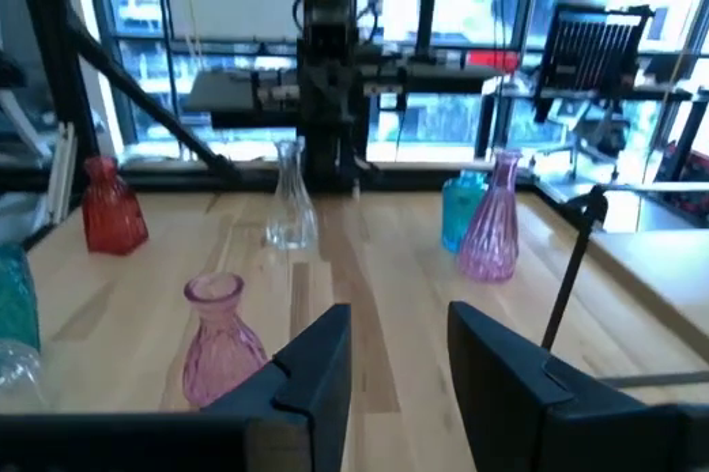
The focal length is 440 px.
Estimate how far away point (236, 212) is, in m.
0.649
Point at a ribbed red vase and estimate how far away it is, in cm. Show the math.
Location: (116, 231)
Endpoints: (115, 162), (115, 253)
Size in pixels = 253 − 162 = 91 px
True size ≈ 10.8 cm
Distance = focal length × true size / size in pixels = 440 × 10.8 / 91 = 52.2 cm
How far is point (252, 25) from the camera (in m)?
2.981
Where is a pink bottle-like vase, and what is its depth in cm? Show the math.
Location: (225, 358)
Endpoints: (192, 340), (259, 340)
Size in pixels = 259 − 192 = 67 px
True size ≈ 4.5 cm
Distance = focal length × true size / size in pixels = 440 × 4.5 / 67 = 29.6 cm
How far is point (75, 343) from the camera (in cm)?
39.3
